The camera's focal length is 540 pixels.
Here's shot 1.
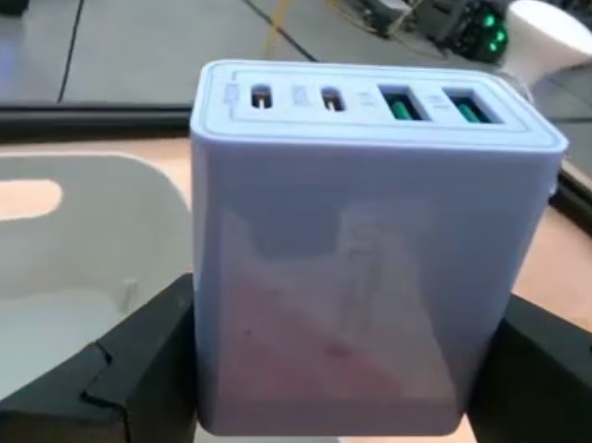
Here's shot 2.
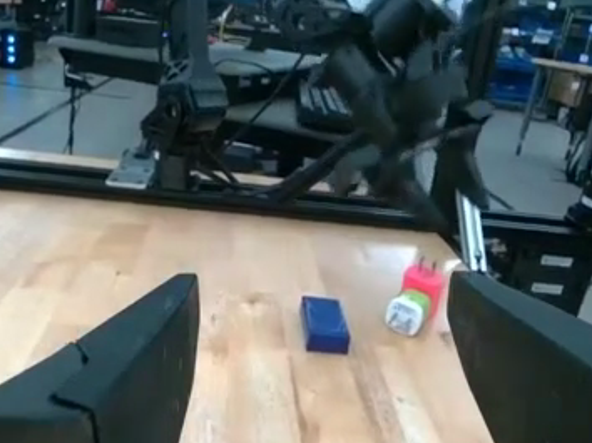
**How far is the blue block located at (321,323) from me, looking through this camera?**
442 mm

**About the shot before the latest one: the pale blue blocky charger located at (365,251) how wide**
45 mm

